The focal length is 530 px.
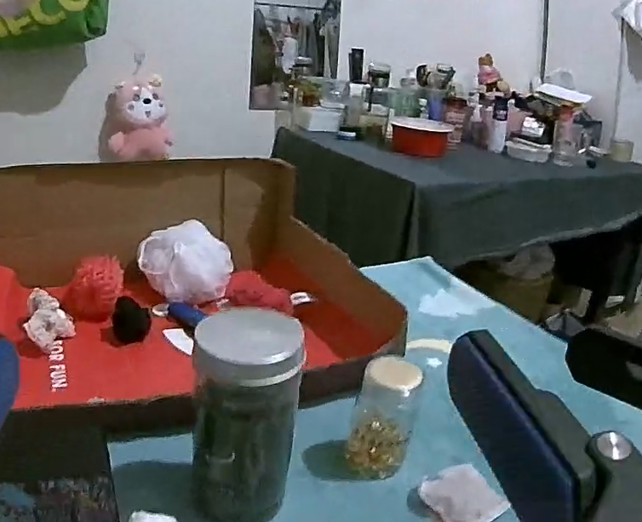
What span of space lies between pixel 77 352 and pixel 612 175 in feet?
4.829

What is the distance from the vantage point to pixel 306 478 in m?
0.332

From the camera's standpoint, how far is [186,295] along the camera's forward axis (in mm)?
512

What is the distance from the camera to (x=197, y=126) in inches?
56.11

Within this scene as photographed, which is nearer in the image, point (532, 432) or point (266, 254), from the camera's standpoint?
point (532, 432)

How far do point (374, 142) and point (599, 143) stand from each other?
3.315ft

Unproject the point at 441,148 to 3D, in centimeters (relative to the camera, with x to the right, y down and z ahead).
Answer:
(32.0, -28.3, 132.1)

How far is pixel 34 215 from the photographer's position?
484 millimetres

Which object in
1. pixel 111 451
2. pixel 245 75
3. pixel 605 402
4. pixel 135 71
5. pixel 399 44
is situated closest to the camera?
pixel 111 451

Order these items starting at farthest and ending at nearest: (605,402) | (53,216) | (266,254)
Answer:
(266,254) → (53,216) → (605,402)

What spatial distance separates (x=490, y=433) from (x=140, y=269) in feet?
1.719

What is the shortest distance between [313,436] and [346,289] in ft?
0.533

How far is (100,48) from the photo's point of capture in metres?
1.212

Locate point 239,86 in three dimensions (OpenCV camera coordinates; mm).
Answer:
(-229, -504, 1438)

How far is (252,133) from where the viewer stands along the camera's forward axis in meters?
1.514

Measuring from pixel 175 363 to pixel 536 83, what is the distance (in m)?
2.072

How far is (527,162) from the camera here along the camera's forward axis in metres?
1.364

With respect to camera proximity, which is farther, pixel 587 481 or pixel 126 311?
pixel 126 311

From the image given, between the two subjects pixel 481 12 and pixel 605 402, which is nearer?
pixel 605 402

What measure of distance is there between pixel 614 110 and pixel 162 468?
6.411 feet

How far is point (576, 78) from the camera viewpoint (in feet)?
5.984

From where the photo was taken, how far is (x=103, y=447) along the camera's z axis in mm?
246

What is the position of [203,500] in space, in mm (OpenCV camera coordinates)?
(-63, 145, 284)
